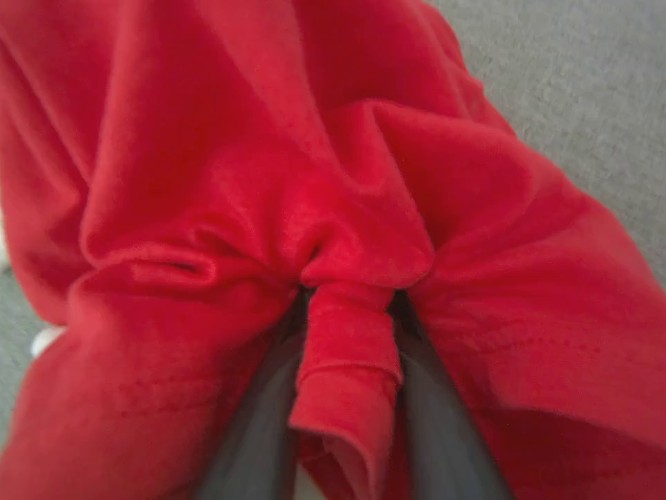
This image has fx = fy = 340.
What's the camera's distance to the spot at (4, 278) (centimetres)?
Roughly 15.4 cm
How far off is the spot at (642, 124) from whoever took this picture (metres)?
Roughly 0.129 m
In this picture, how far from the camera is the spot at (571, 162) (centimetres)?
Roughly 12.5 cm
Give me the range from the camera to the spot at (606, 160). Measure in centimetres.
Roughly 12.4 cm
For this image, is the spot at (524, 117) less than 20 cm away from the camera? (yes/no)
Yes
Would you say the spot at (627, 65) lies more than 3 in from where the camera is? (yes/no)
Yes
